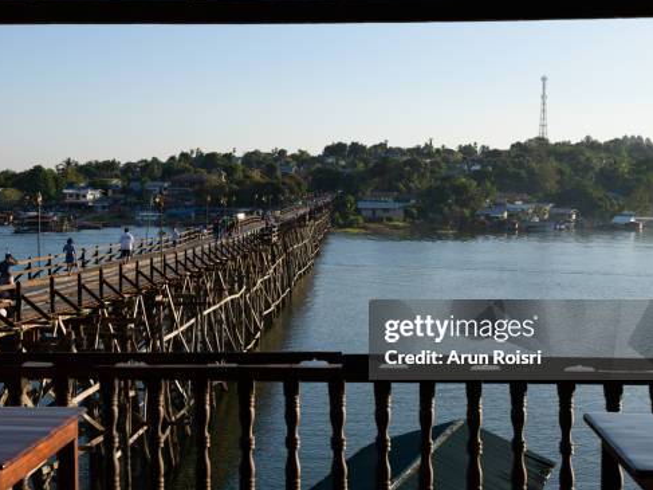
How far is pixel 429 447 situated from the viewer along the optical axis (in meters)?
4.50

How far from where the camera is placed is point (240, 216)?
73473mm

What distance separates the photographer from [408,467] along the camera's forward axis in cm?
992

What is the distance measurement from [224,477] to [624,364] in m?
15.4

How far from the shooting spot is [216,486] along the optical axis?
59.0ft

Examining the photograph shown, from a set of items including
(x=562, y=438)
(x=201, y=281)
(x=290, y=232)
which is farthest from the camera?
(x=290, y=232)

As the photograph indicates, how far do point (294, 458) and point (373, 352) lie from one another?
27.7 inches

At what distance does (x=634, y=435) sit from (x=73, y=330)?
52.4 ft

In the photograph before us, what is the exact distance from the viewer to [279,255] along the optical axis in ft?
158

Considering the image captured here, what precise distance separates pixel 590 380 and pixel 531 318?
4.24 ft

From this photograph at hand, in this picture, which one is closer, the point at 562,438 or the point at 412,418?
the point at 562,438

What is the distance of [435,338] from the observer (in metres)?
5.05

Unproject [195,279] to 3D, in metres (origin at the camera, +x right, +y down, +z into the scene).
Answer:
(-4.53, 1.20, 29.25)

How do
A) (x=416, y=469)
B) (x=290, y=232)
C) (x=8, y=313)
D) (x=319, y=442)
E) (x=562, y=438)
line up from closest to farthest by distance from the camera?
(x=562, y=438)
(x=416, y=469)
(x=8, y=313)
(x=319, y=442)
(x=290, y=232)

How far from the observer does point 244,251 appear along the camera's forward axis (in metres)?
38.9

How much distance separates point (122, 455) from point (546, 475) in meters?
8.95

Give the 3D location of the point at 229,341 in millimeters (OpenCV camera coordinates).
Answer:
(-3728, 3727, 32808)

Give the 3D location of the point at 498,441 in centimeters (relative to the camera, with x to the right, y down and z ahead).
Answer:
(239, 273, 1200)

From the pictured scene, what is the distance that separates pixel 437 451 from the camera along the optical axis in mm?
10532

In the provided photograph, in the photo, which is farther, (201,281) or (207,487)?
(201,281)

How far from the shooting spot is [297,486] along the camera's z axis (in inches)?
179

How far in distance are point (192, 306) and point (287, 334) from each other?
458 inches

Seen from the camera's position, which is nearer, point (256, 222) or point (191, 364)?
point (191, 364)
